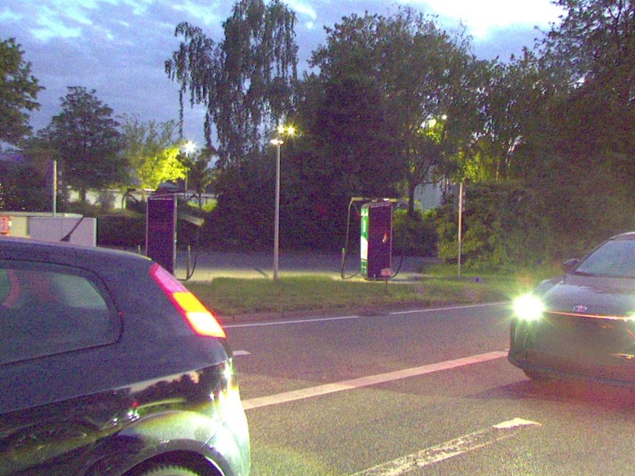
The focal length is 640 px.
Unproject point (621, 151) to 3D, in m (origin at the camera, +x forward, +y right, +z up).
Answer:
(29.23, 13.58, 3.73)

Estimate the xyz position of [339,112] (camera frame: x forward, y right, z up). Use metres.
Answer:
(36.38, 1.26, 6.86)

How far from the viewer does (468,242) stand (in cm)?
2360

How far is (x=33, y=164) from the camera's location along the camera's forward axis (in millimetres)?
34383

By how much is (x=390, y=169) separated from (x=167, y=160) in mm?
38256

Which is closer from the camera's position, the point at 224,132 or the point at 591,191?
the point at 591,191

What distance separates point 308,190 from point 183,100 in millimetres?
8337

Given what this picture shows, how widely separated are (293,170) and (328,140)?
3.18 m

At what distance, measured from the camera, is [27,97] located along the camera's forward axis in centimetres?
2060

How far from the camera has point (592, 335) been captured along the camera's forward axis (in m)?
5.79

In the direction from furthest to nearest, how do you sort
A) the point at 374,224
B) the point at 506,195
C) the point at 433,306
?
the point at 506,195 → the point at 374,224 → the point at 433,306

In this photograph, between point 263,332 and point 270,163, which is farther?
point 270,163

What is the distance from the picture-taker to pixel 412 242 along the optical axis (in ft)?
129

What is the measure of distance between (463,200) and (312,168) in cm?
1635

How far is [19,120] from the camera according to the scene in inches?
890

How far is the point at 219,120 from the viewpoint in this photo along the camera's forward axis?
33957mm

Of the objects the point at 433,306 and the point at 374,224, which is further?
the point at 374,224

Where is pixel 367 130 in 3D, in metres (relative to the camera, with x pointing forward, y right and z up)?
(36.24, 2.81, 5.82)

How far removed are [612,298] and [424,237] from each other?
36234 mm

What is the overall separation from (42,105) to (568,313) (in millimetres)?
21520

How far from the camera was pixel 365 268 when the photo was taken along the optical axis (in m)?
18.9

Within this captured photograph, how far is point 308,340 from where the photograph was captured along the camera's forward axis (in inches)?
362

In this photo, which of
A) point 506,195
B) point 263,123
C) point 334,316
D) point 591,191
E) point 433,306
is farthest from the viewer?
point 263,123
